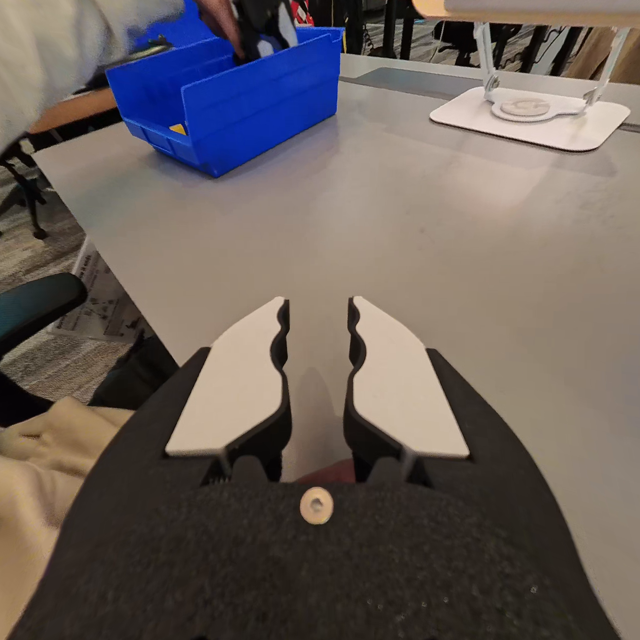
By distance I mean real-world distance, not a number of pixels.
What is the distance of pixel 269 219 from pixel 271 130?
0.614 feet

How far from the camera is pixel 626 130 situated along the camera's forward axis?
0.345 metres

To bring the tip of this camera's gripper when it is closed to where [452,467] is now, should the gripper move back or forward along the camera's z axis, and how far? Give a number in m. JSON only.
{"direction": "back", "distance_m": 0.084}

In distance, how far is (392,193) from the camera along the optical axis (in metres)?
0.314

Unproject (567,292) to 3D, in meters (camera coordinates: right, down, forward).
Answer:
(0.194, -0.022, 0.211)

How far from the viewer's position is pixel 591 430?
15.4 centimetres

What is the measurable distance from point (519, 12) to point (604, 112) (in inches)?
8.36

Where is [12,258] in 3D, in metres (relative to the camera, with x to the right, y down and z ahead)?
(-1.834, -0.365, 1.604)

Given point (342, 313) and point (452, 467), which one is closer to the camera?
point (452, 467)

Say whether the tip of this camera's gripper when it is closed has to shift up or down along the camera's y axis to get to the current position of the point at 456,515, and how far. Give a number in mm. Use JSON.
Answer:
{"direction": "down", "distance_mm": 45}

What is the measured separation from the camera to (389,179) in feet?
1.096

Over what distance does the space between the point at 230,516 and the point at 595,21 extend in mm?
462

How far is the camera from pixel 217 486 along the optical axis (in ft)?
0.170

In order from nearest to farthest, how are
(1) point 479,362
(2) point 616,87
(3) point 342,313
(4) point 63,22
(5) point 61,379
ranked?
(1) point 479,362, (3) point 342,313, (4) point 63,22, (2) point 616,87, (5) point 61,379

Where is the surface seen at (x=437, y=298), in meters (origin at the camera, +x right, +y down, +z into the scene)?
(0.097, -0.018, 0.220)

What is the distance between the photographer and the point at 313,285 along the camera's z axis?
242 mm

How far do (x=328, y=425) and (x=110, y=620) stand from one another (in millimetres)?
139

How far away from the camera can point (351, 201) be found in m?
0.313

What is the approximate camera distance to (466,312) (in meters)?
0.209

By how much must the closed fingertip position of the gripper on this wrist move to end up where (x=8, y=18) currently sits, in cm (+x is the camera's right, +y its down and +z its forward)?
(-28.7, -26.9, 10.4)

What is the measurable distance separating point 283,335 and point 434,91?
2.033 feet

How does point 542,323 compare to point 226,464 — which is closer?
point 226,464

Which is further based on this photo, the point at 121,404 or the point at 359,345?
the point at 121,404

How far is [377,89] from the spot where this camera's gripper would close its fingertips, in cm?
60.0

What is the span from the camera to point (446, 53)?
2578mm

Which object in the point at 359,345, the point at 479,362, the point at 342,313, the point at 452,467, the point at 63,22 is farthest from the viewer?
the point at 63,22

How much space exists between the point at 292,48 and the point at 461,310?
1.311ft
